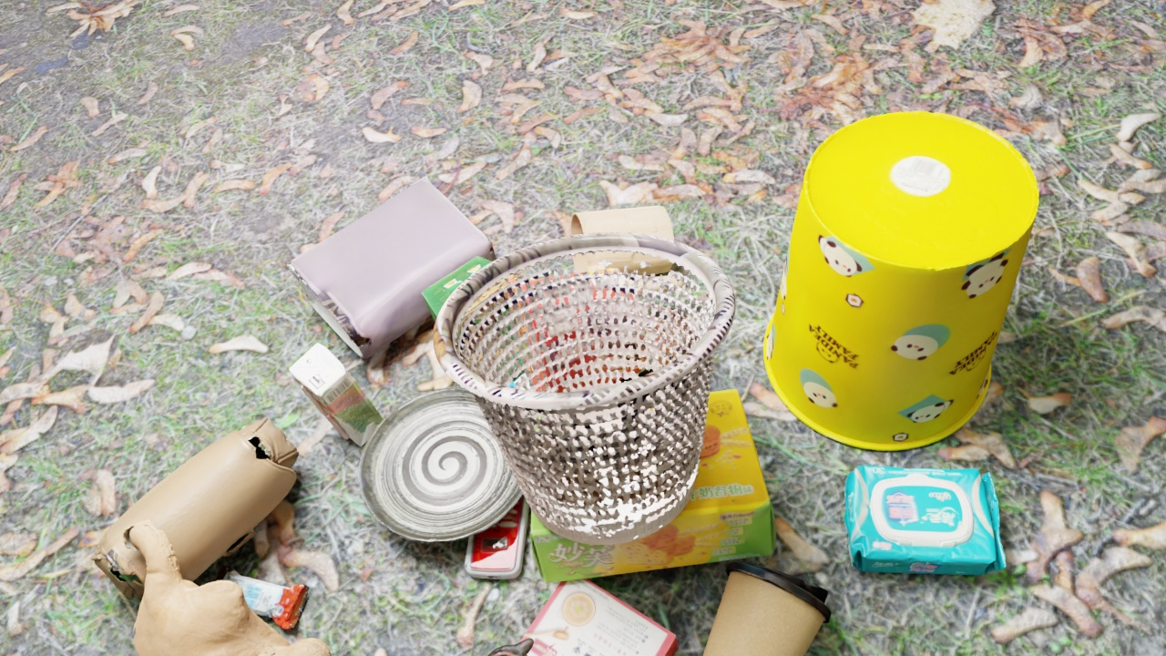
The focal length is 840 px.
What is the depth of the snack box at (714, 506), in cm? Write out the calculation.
Endpoints: (529, 524), (768, 492)
Real size ≈ 22.4 cm
Size in the image = sqrt((768 - 529)^2 + (524 - 492)^2) = 241 px
Distance from the camera = focal length * real size / size in the image = 840 * 22.4 / 241 = 78.1 cm
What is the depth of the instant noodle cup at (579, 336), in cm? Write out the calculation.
Endpoints: (520, 333), (644, 333)
Real size ≈ 12.3 cm
Size in the image = 644 - 520 = 124 px
Distance from the camera = focal length * real size / size in the image = 840 * 12.3 / 124 = 83.3 cm
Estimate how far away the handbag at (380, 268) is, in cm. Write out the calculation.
Endpoints: (319, 315), (469, 220)
Real size ≈ 21.0 cm
Size in the image = sqrt((469 - 319)^2 + (315 - 220)^2) = 178 px
Distance from the camera = focal length * real size / size in the image = 840 * 21.0 / 178 = 99.1 cm
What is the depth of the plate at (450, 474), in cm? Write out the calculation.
Endpoints: (401, 406), (466, 537)
Real size ≈ 14.8 cm
Size in the image = sqrt((466 - 401)^2 + (537 - 406)^2) = 146 px
Distance from the camera = focal length * real size / size in the image = 840 * 14.8 / 146 = 85.2 cm
